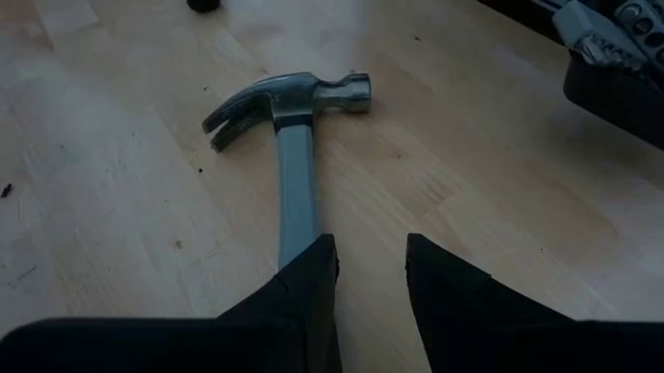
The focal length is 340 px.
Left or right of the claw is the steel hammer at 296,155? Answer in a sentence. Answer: Relative to the end effector, the steel hammer at 296,155 falls on the left.
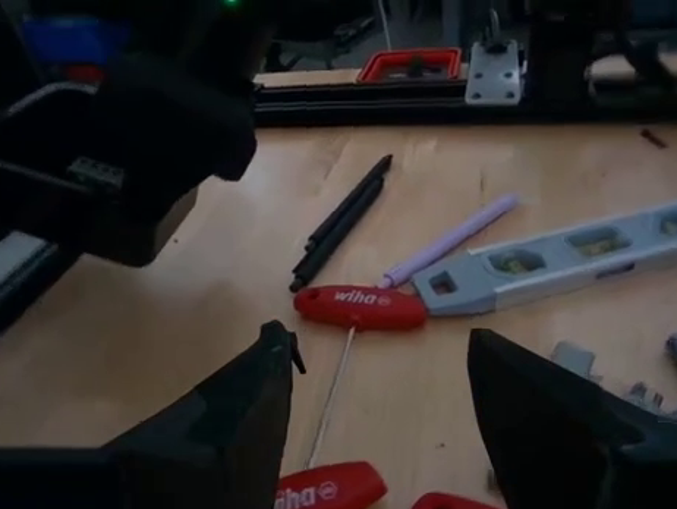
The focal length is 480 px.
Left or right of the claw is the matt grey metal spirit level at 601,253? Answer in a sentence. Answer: Relative to the end effector, the matt grey metal spirit level at 601,253 falls on the right.
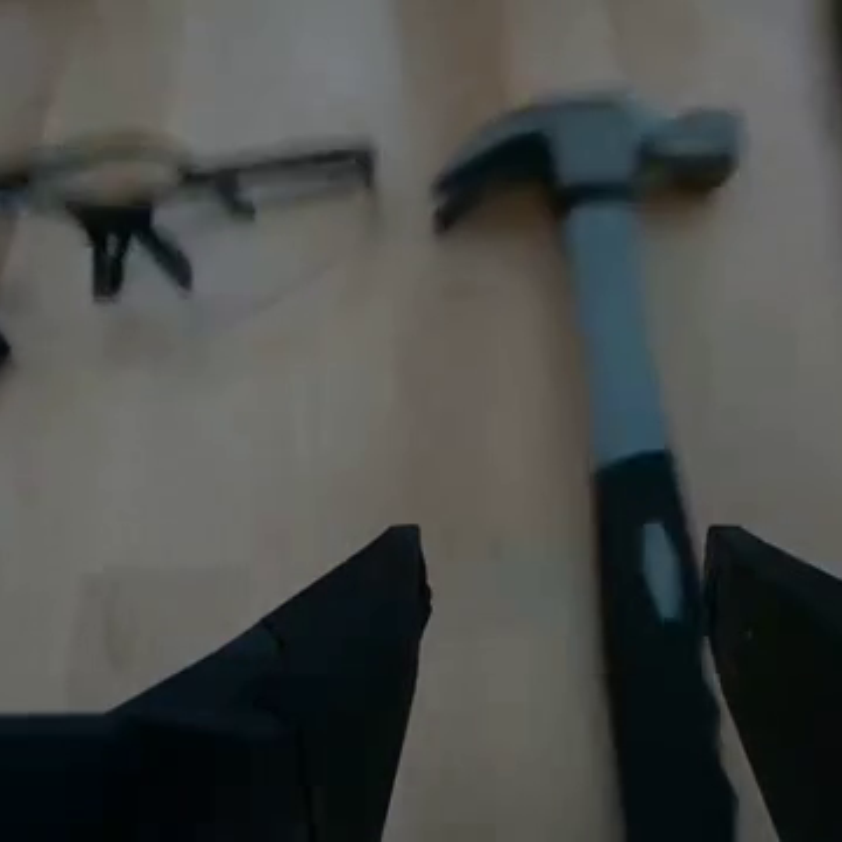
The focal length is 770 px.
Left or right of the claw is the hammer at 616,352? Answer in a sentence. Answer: Relative to the end effector, the hammer at 616,352 falls on the right.
